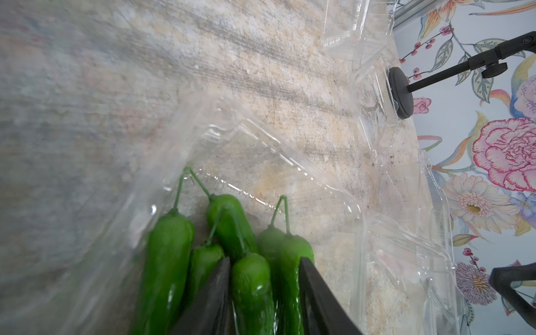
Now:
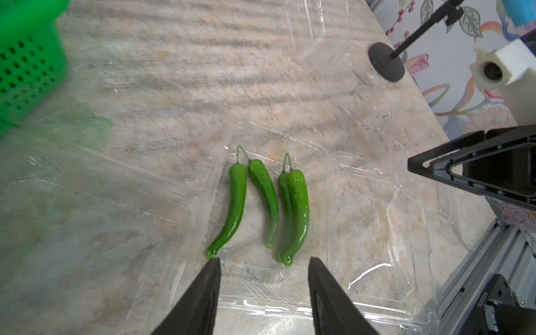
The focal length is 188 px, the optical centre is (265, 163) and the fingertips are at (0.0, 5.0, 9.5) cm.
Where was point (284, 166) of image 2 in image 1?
[275, 212]
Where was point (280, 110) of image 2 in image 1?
[288, 113]
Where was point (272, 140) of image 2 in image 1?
[267, 162]
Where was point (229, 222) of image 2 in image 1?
out of view
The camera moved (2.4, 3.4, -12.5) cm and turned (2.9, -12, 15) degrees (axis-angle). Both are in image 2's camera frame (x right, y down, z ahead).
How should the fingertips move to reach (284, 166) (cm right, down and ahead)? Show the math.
Same point in image 1: (275, 212)
Lens distortion: small
With the camera's turn undone = (275, 212) rotated by (-2.9, 12, -15) degrees = (330, 215)
Disparity in y = 215 − 166 = 49 px
Pixels from centre = 215 − 163 = 52 px
Depth = (focal length × move down − pixels from centre × move ahead) ÷ disparity = (188 × 3.4 − 52 × (-12.5)) ÷ 49 = (639.2 − (-650)) ÷ 49 = 1289.2 ÷ 49 = 26.3 cm
Right of the camera = (x − centre x) × depth ÷ focal length = (284 − 265) × 26.3 ÷ 188 = 2.7 cm
Down from the camera = (y − centre y) × depth ÷ focal length = (166 − 163) × 26.3 ÷ 188 = 0.4 cm
From the fingertips = (right, down, depth) − fingertips = (2.7, 0.4, 26.3) − (0.0, 5.0, 9.5) = (2.7, -4.6, 16.8) cm
Between the fingers? no
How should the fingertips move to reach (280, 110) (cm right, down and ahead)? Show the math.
Same point in image 1: (288, 113)
Lens distortion: small
With the camera's turn undone = (288, 113) rotated by (-2.9, 12, -15) degrees = (315, 112)
Disparity in x = 315 − 280 = 35 px
Pixels from centre = 315 − 265 = 50 px
Depth = (focal length × move right − pixels from centre × move ahead) ÷ disparity = (188 × 2.4 − 50 × (-12.5)) ÷ 35 = (451.2 − (-625)) ÷ 35 = 1076.2 ÷ 35 = 30.7 cm
Right of the camera ≈ 2.5 cm
Down from the camera ≈ -8.0 cm
From the fingertips = (right, down, depth) − fingertips = (2.5, -8.0, 30.7) − (0.0, 5.0, 9.5) = (2.5, -13.0, 21.2) cm
Between the fingers? no
